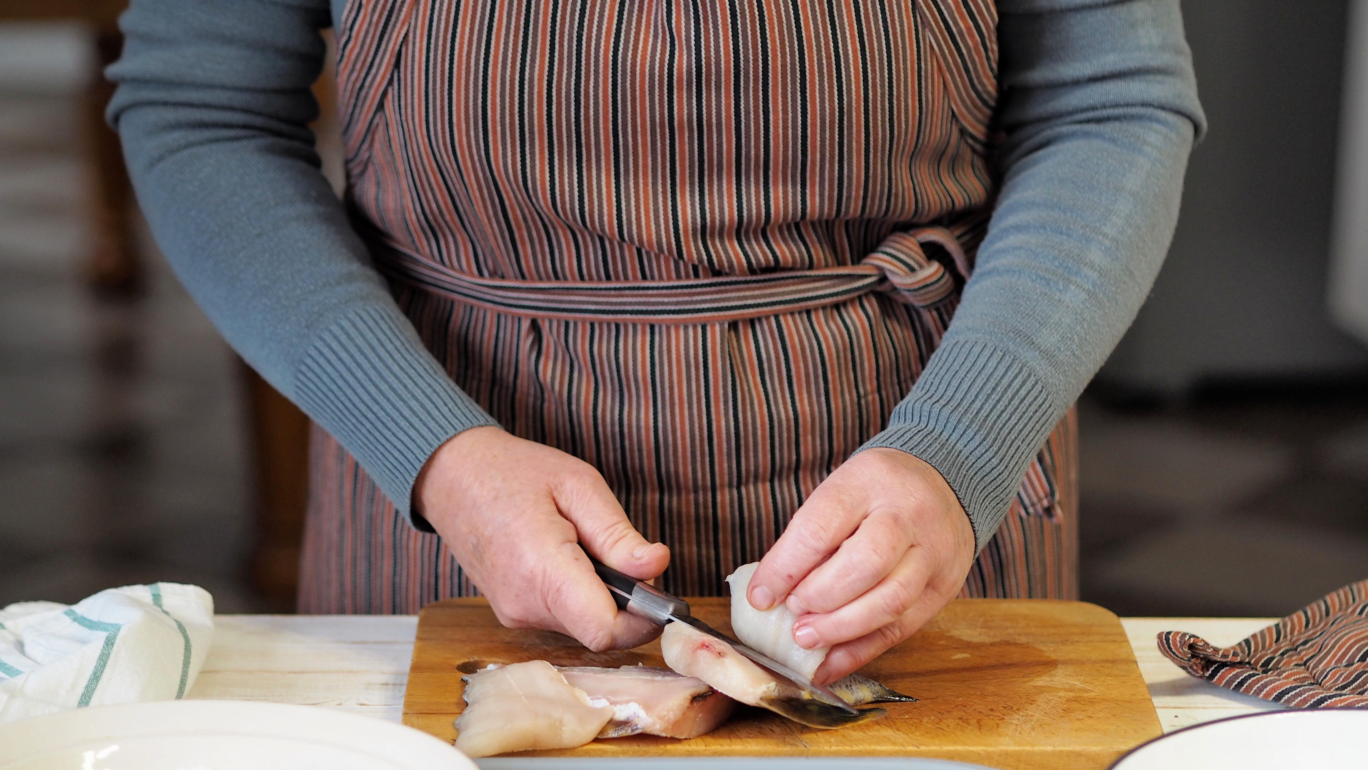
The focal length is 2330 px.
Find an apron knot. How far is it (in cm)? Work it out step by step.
Pixel: (922, 264)
Edges: (863, 260), (969, 269)
Size in pixels = √((969 - 863)² + (269 - 260)²) = 106 px
Physical size ≈ 6.1 cm
Depth = focal length · physical size / size in pixels = 2330 · 6.1 / 106 = 134.1 cm
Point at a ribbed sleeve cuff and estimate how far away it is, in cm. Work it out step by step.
Pixel: (383, 398)
Edges: (333, 323), (432, 528)
Size in pixels = √((432 - 333)² + (528 - 323)²) = 228 px
Physical size ≈ 12.1 cm
Depth = focal length · physical size / size in pixels = 2330 · 12.1 / 228 = 123.7 cm
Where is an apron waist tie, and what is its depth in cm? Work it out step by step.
Pixel: (714, 292)
Edges: (386, 273), (969, 273)
Size in pixels = 969 - 386 = 583 px
Physical size ≈ 32.8 cm
Depth = focal length · physical size / size in pixels = 2330 · 32.8 / 583 = 131.1 cm
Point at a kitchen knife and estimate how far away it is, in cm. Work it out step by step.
Pixel: (682, 611)
Edges: (589, 559), (855, 710)
Size in pixels = √((855 - 589)² + (710 - 559)²) = 306 px
Physical size ≈ 15.1 cm
Depth = focal length · physical size / size in pixels = 2330 · 15.1 / 306 = 115.0 cm
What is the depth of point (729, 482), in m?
1.324
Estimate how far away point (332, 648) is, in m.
1.223
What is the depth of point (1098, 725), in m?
1.130
